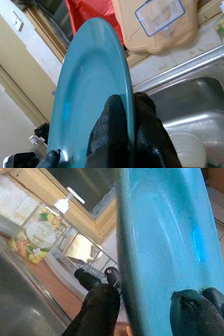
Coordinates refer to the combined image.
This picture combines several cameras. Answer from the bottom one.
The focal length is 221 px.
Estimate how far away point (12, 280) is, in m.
0.386
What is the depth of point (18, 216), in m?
0.546
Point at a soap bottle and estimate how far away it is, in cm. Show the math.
Pixel: (36, 234)
Opposite edges: (33, 212), (61, 235)
Size in pixels = sqrt((61 - 33)**2 + (235 - 212)**2) = 36 px
Real size ~ 7.4 cm
Depth = focal length * real size / size in pixels = 221 * 7.4 / 36 = 45.4 cm
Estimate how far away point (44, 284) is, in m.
0.440
